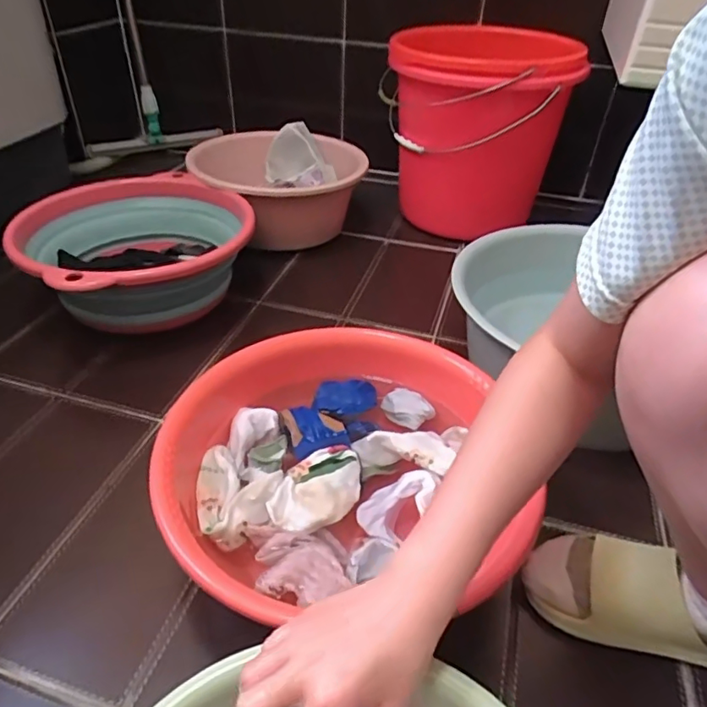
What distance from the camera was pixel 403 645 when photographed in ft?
1.060

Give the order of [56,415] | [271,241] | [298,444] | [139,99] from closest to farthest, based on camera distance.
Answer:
[298,444] → [56,415] → [271,241] → [139,99]

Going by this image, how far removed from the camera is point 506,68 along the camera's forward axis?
0.893 meters

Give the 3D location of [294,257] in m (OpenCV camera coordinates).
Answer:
(-0.112, -0.183, 1.042)

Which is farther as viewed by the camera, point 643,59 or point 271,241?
point 271,241

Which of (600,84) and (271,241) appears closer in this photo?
(271,241)

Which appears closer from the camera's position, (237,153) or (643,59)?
(643,59)

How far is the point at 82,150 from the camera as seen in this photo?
130.3 cm

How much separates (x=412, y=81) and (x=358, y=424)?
2.183 ft

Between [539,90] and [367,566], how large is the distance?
2.652ft

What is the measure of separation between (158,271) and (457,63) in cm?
60.5

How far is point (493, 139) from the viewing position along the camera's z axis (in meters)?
0.934

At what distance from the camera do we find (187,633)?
1.609 feet

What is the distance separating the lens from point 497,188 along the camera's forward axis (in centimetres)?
103.2

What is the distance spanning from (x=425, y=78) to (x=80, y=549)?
0.864 m

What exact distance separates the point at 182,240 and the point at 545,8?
893mm

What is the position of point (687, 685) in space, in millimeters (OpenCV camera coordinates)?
(294, 291, 479)

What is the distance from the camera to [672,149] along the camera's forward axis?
0.244 metres

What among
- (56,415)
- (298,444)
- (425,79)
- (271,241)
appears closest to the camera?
(298,444)

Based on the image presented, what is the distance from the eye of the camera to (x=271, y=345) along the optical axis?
24.80 inches

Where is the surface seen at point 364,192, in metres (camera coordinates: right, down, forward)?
(0.026, -0.370, 1.252)

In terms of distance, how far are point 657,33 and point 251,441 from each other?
28.34 inches

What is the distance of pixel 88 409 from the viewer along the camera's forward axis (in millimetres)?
711
